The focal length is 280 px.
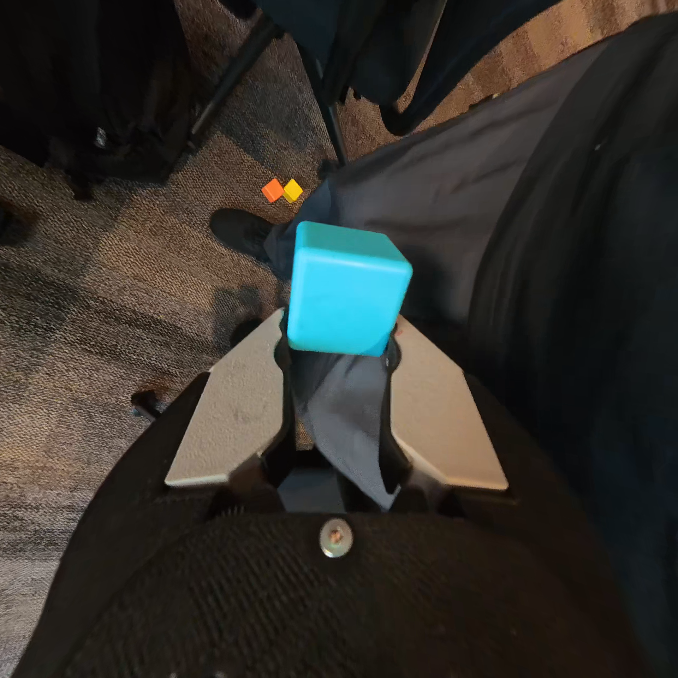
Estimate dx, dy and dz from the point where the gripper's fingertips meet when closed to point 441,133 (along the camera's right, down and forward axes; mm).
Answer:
(81, -146, 70)

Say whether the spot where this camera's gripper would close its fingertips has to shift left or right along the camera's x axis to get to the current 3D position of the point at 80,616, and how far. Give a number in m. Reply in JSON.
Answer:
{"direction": "left", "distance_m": 0.040}

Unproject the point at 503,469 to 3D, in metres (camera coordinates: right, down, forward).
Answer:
(0.037, 0.030, 0.064)

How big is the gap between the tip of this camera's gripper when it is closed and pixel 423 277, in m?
0.08

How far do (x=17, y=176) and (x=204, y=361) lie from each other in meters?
0.54

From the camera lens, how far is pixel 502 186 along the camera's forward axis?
0.605 ft

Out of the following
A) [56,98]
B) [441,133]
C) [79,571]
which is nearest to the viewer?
[79,571]

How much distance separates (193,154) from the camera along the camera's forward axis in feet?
2.33

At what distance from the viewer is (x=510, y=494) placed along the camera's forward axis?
60 mm

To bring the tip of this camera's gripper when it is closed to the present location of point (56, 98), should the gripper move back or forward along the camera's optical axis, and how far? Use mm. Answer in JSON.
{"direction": "forward", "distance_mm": 222}

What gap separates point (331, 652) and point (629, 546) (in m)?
0.14

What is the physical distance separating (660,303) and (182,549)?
0.17 metres

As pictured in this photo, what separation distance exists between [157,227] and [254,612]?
2.821 ft

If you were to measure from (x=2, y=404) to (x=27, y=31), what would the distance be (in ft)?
2.37

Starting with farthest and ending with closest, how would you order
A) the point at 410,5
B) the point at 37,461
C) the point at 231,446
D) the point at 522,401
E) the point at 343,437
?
the point at 37,461
the point at 410,5
the point at 343,437
the point at 522,401
the point at 231,446

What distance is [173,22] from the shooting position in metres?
0.50

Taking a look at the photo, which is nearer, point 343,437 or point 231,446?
point 231,446

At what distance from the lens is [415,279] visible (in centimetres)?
20.4

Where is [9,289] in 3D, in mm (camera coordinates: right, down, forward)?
(-705, -106, 609)

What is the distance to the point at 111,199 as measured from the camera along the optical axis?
0.66 metres

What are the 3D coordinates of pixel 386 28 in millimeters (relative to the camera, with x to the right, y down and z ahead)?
(71, -459, 420)

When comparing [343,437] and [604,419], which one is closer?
[604,419]

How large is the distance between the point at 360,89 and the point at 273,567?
1.985 feet

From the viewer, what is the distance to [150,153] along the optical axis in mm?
570

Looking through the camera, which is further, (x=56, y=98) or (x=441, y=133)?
(x=56, y=98)

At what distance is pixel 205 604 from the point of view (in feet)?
0.14

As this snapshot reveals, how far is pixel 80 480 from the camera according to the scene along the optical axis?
746mm
